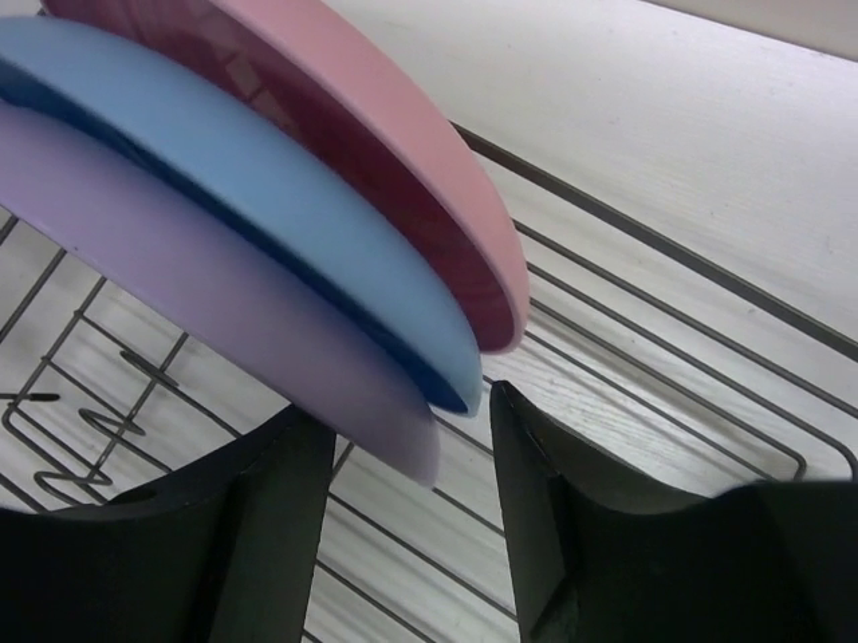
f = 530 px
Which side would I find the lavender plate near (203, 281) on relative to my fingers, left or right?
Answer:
I'd say left.
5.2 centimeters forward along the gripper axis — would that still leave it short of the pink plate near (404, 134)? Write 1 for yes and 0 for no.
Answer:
0
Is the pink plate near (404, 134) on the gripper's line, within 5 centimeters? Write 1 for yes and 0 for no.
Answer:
0
